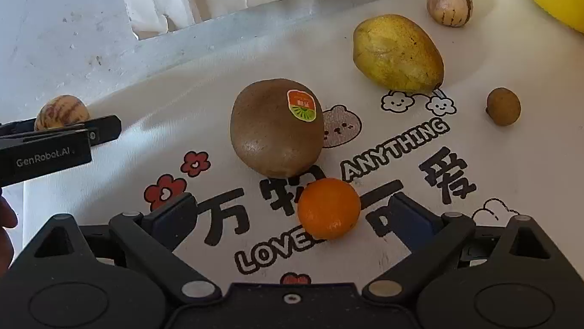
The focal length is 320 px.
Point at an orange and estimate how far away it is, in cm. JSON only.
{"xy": [330, 204], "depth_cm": 16.0}
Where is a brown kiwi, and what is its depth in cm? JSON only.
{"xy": [275, 143], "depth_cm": 17.3}
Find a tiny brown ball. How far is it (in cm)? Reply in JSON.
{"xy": [502, 108], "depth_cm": 19.4}
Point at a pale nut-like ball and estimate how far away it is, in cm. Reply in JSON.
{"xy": [448, 2], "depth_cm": 26.2}
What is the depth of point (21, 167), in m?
0.122
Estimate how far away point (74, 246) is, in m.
0.062
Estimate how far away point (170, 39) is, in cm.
27.0
